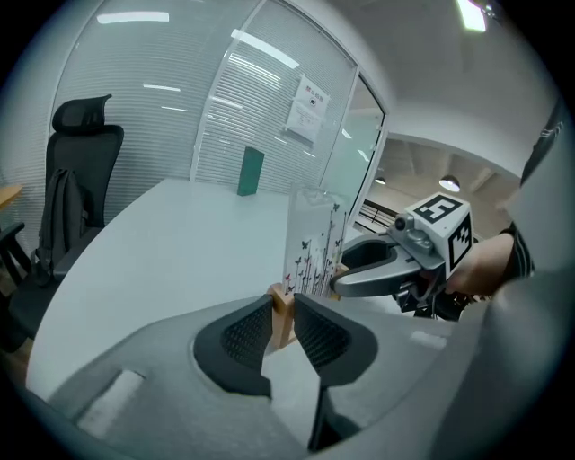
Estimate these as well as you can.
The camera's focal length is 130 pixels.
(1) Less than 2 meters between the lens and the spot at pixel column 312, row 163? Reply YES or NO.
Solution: YES
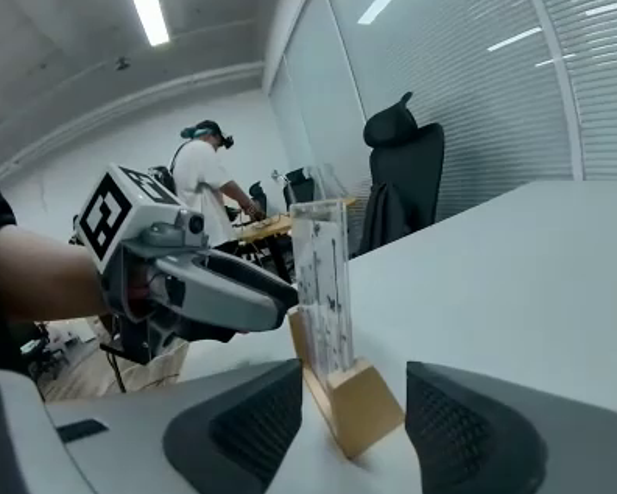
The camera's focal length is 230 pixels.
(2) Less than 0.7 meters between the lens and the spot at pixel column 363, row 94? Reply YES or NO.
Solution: NO
